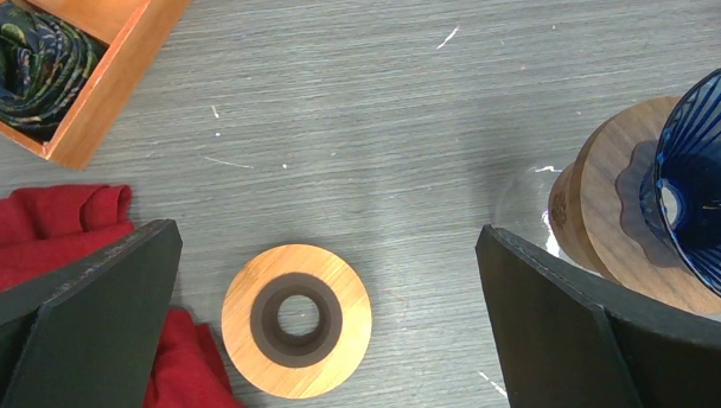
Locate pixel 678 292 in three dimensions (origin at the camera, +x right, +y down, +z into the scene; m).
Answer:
(0.140, 0.039, 0.234)

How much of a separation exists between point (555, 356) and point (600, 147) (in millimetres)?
165

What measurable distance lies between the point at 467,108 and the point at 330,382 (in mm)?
219

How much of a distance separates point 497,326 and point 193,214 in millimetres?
283

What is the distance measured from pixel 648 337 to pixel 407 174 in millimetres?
310

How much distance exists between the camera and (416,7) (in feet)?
1.29

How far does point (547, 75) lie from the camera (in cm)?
39.4

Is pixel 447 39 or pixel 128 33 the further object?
pixel 447 39

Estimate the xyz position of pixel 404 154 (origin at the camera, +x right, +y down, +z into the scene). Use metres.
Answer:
(0.033, -0.037, 0.382)

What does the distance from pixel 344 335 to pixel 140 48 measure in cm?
24.6

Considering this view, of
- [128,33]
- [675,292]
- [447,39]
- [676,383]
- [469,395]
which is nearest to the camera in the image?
[676,383]

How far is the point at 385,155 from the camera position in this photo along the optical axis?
0.38m

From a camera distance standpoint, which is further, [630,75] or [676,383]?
[630,75]

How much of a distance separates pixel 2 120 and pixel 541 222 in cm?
37.9

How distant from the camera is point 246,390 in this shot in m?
0.36

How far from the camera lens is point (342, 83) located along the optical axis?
38.5cm

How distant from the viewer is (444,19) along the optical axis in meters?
0.40

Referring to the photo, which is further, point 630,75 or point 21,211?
point 630,75

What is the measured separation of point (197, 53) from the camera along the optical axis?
0.38m

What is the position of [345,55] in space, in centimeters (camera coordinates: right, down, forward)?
(-1.2, -11.4, 38.7)

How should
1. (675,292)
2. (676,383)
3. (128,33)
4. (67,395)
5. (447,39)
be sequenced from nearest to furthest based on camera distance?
(676,383) → (67,395) → (675,292) → (128,33) → (447,39)

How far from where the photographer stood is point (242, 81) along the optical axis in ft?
1.25

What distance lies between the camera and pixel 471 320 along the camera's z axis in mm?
372
